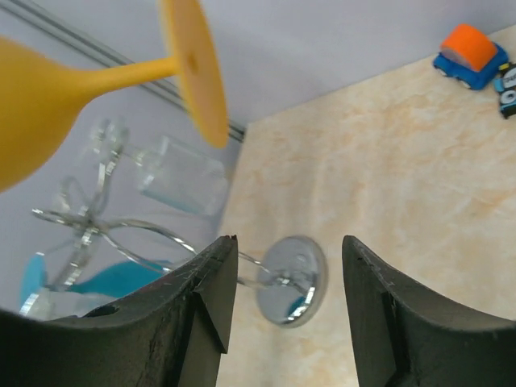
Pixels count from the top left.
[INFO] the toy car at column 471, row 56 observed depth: 41.9 cm
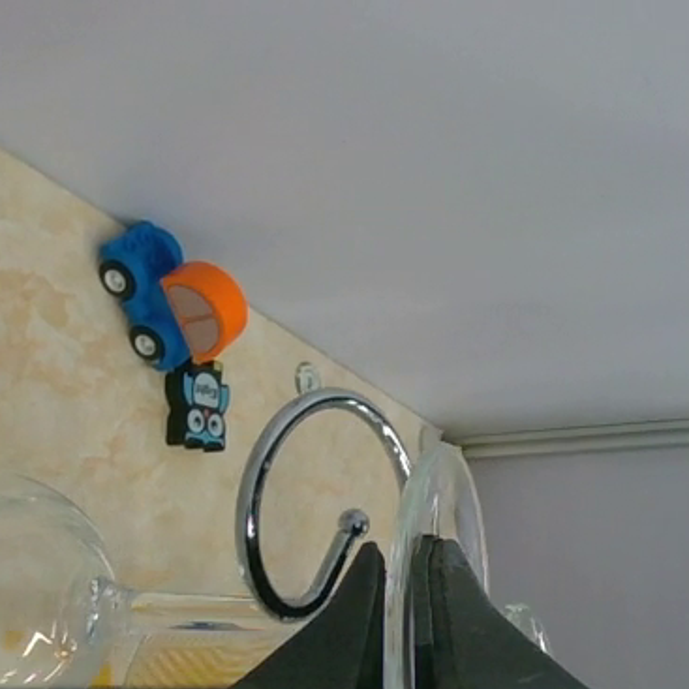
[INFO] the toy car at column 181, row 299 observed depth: 54.9 cm
